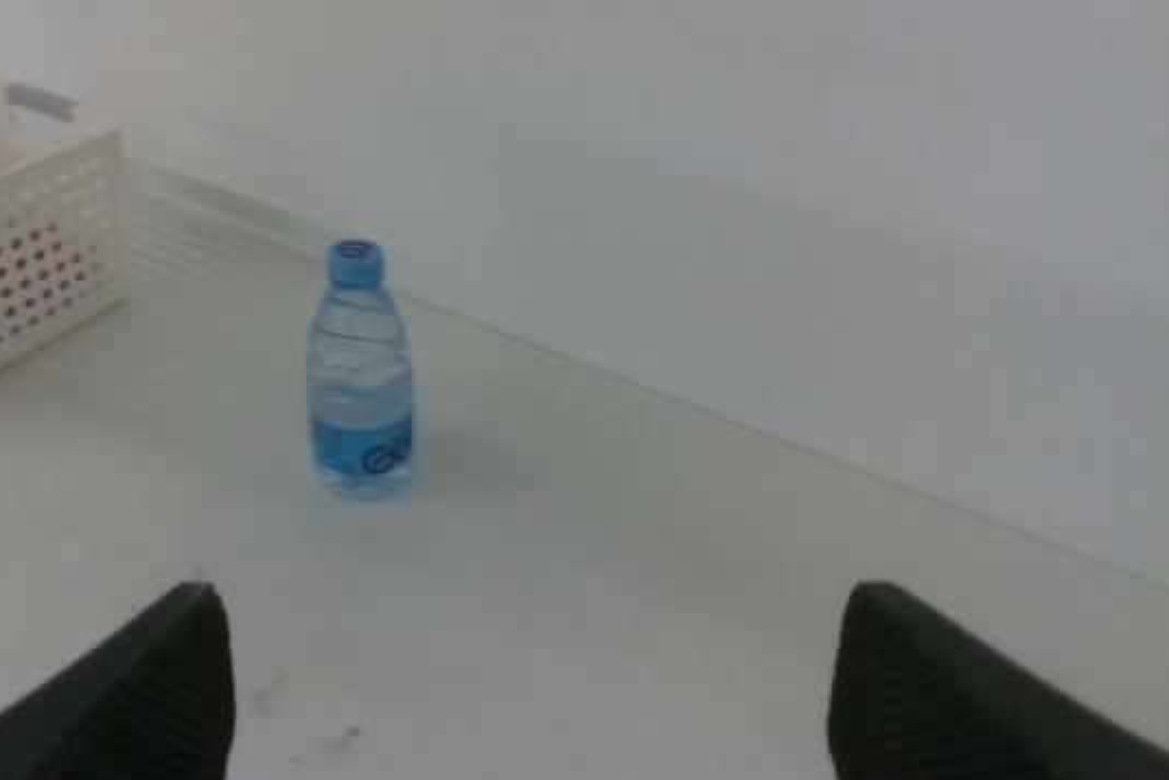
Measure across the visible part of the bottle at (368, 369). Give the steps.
Real size ≈ 6.0 cm
Endpoints: (307, 369), (410, 369)
Apparent size = 410 − 307 = 103 px
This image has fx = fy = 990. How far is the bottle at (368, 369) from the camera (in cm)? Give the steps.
Depth = focal length × real size ÷ apparent size = 990 × 6.0 ÷ 103 = 57.7 cm
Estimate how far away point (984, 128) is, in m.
0.540
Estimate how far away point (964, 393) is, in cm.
62.0
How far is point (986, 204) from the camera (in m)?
0.559
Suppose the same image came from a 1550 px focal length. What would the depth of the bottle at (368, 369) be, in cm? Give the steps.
Depth = focal length × real size ÷ apparent size = 1550 × 6.0 ÷ 103 = 90.3 cm
